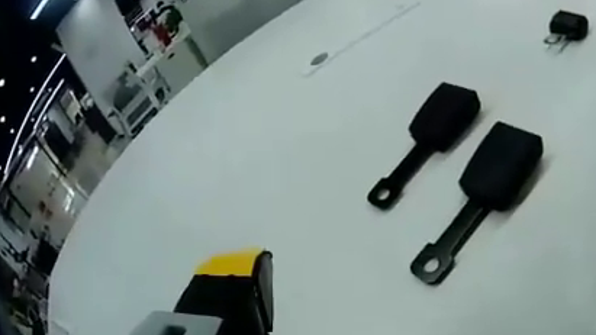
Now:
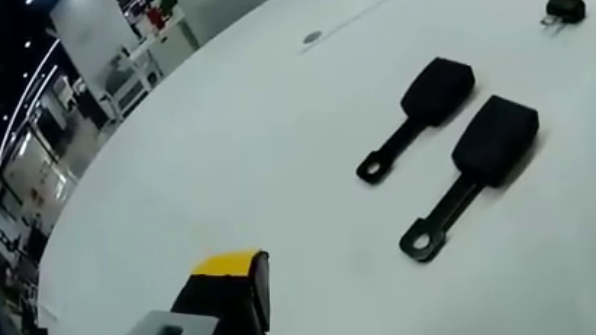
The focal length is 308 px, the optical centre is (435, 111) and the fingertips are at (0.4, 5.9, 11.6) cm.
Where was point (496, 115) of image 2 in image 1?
[501, 141]
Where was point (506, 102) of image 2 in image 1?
[511, 128]
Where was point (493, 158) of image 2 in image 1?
[499, 184]
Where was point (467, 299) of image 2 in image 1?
[475, 319]
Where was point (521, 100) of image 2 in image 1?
[525, 127]
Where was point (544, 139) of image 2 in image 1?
[548, 163]
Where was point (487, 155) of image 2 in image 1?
[494, 181]
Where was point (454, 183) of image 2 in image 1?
[462, 209]
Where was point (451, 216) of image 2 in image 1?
[459, 241]
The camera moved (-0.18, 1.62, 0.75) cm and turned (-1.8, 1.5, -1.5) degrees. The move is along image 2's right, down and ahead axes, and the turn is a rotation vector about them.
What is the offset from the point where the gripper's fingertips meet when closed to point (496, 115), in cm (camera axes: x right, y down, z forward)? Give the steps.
In image 1: (501, 141)
Lens distortion: small
With the camera's turn undone = (501, 141) rotated by (1.8, -1.5, 1.5) degrees = (492, 133)
Parallax in y = 133 - 115 = 18 px
Pixels from centre = 133 - 111 = 22 px
Depth = (focal length × move down - pixels from centre × move ahead) / parallax = (308 × 1.62 - 22 × 0.75) / 18 = (498.96 - 16.5) / 18 = 482.46 / 18 = 26.8 cm
Right of the camera = (x - centre x) × depth / focal length = (496 - 435) × 26.8 / 308 = 5.3 cm
Down from the camera = (y - centre y) × depth / focal length = (115 - 111) × 26.8 / 308 = 0.3 cm
Offset = (right, down, depth) - fingertips = (5.3, 0.3, 26.8) - (0.4, 5.9, 11.6) = (4.9, -5.6, 15.2) cm
Is that point where the fingertips would close? no
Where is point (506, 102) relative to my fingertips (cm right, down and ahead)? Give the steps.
In image 1: (511, 128)
Lens distortion: too large to triangulate
Depth by eye ≈ 26.7 cm
Right of the camera ≈ 6.3 cm
Down from the camera ≈ -0.9 cm
Offset = (right, down, depth) - fingertips = (6.3, -0.9, 26.7) - (0.4, 5.9, 11.6) = (5.9, -6.8, 15.1) cm
Is that point where the fingertips would close? no
